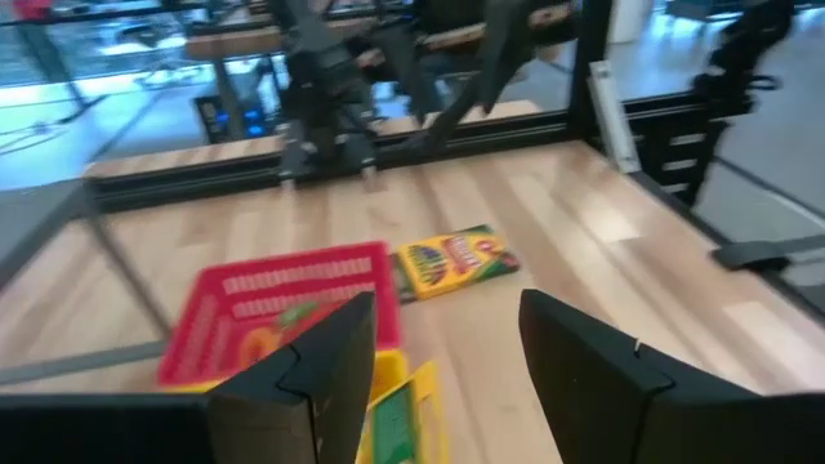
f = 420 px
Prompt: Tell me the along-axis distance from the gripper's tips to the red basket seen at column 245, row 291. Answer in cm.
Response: approx. 21.5 cm

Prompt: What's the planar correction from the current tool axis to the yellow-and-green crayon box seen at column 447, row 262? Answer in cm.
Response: 1.9 cm right / 10.1 cm down

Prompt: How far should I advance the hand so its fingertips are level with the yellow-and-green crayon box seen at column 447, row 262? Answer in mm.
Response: approx. 263 mm

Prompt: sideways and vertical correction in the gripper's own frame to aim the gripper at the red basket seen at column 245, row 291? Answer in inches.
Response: 6.0 in left / 4.2 in down

